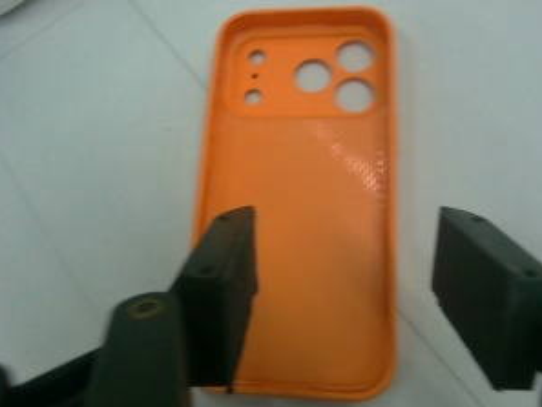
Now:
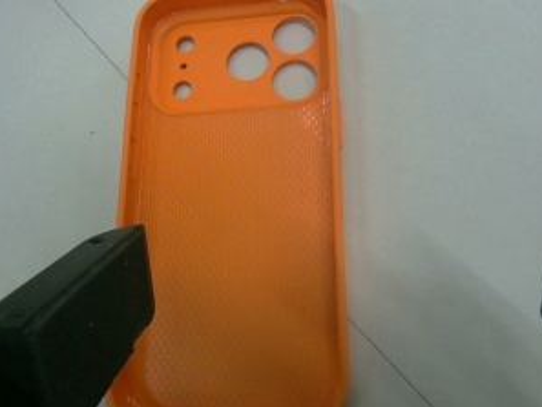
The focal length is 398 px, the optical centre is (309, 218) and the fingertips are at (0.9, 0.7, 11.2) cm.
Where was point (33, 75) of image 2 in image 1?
[117, 75]
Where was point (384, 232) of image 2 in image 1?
[430, 233]
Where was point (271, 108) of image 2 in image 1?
[332, 118]
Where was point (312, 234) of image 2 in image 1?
[368, 230]
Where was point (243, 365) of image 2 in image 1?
[305, 340]
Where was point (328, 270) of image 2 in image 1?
[381, 264]
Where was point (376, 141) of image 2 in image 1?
[426, 153]
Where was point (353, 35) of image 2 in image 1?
[408, 59]
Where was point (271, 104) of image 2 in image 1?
[332, 115]
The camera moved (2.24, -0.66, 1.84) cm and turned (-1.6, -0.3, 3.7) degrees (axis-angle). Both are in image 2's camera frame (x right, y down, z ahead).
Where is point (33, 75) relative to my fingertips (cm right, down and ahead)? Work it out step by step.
Same point in image 1: (117, 75)
Lens distortion: small
Corrected for the turn = (117, 75) rotated by (1.6, 0.3, -3.7) degrees = (108, 76)
Parallax in x = 108 - 33 = 75 px
Pixels from centre = 108 - 309 = -201 px
Depth = (focal length · move right - pixels from centre · move ahead) / parallax = (398 · 2.24 - (-201) · 1.84) / 75 = (891.52 - (-369.84)) / 75 = 1261.36 / 75 = 16.8 cm
Right of the camera ≈ -11.8 cm
Down from the camera ≈ -6.1 cm
Offset = (right, down, depth) - fingertips = (-11.8, -6.1, 16.8) - (0.9, 0.7, 11.2) = (-12.7, -6.8, 5.6) cm
If I closed now, would that point be between the fingertips? no
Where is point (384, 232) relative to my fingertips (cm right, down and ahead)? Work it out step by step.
Same point in image 1: (430, 233)
Lens distortion: small
Corrected for the turn = (430, 233) rotated by (1.6, 0.3, -3.7) degrees = (433, 214)
Parallax in x = 433 - 384 = 49 px
Pixels from centre = 433 - 309 = 124 px
Depth = (focal length · move right - pixels from centre · move ahead) / parallax = (398 · 2.24 - 124 · 1.84) / 49 = (891.52 - 228.16) / 49 = 663.36 / 49 = 13.5 cm
Right of the camera = (x - centre x) · depth / focal length = (384 - 309) · 13.5 / 398 = 2.5 cm
Down from the camera = (y - centre y) · depth / focal length = (232 - 218) · 13.5 / 398 = 0.5 cm
Offset = (right, down, depth) - fingertips = (2.5, 0.5, 13.5) - (0.9, 0.7, 11.2) = (1.6, -0.2, 2.3) cm
If I closed now, would that point be between the fingertips? no
